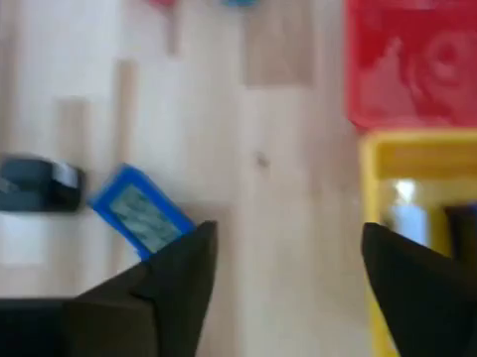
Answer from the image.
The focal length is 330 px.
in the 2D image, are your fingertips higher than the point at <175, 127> No
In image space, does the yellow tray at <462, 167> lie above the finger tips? Yes
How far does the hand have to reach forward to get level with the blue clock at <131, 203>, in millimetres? 81 millimetres
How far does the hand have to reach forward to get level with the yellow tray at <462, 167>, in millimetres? 69 millimetres
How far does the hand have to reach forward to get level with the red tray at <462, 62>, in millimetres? 112 millimetres
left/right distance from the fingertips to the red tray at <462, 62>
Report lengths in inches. 4.4 inches to the right
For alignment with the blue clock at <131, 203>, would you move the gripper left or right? Left
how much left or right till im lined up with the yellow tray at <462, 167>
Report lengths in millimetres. 97 millimetres to the right
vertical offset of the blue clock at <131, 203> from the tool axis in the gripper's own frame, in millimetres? 26 millimetres down
